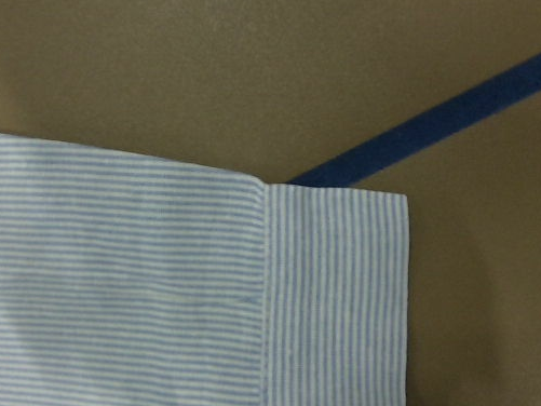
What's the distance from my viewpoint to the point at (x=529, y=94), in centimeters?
Approximately 14.9 centimeters
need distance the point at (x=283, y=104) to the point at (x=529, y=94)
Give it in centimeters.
Approximately 7.4 centimeters
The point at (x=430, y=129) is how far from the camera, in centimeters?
Approximately 15.3 centimeters
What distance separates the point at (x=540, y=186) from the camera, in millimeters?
Approximately 152 millimeters
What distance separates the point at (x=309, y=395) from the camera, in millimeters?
Approximately 157 millimeters
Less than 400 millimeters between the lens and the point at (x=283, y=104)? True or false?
True
